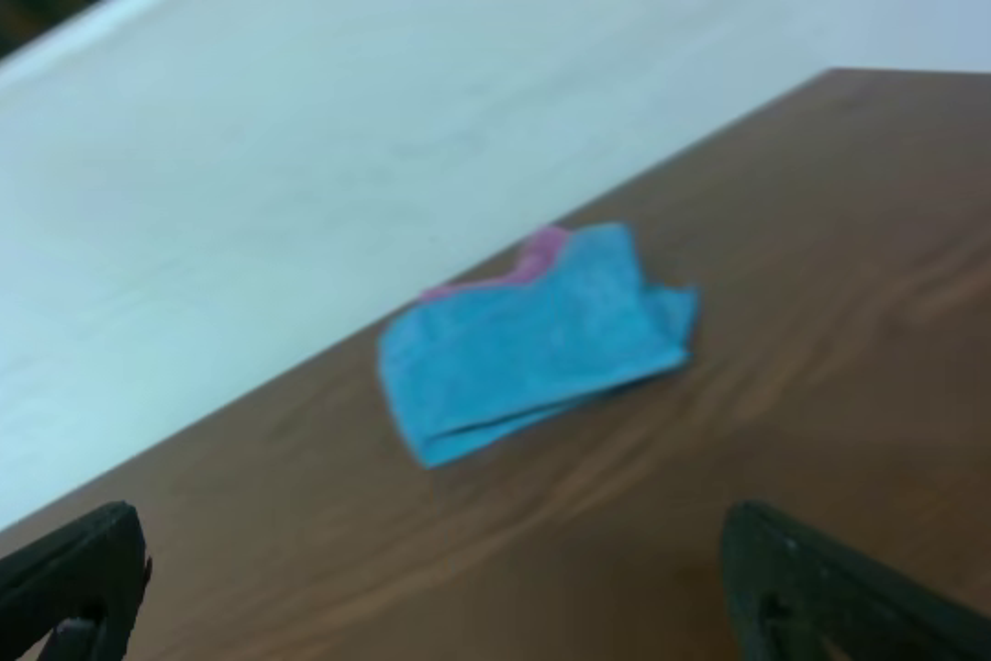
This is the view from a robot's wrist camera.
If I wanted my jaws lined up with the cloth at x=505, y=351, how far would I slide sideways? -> right 56 millimetres
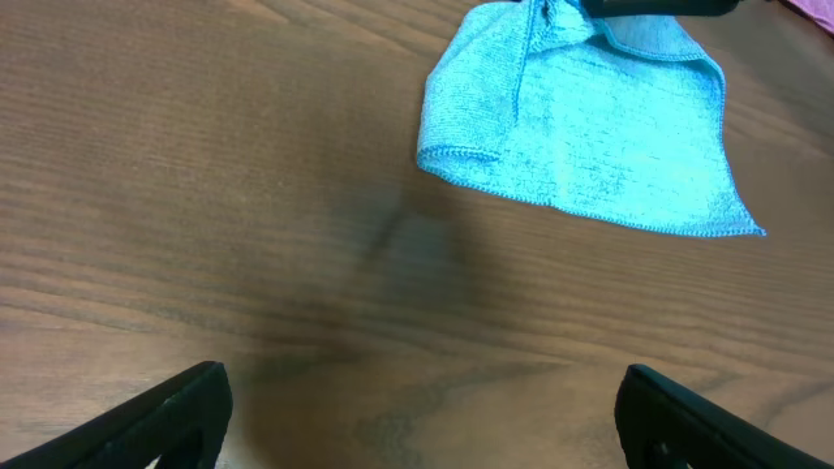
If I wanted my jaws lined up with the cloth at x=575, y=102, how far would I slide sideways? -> right 106 millimetres
